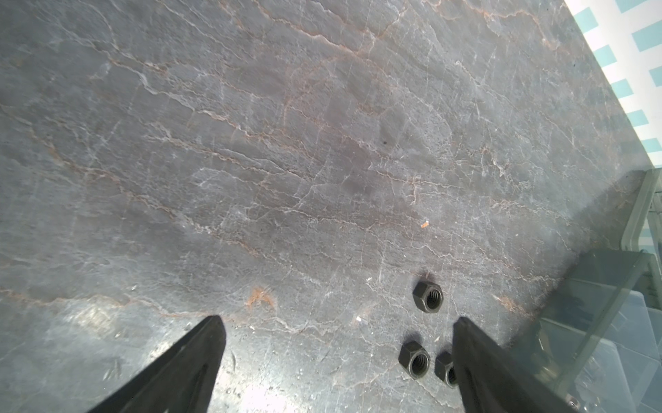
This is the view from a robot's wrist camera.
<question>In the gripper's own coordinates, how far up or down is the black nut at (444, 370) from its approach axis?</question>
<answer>You'd move 0.113m down.</answer>
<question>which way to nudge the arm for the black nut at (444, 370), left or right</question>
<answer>Going by the photo, right.</answer>
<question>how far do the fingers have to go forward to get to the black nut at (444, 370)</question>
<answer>0.047m forward.</answer>
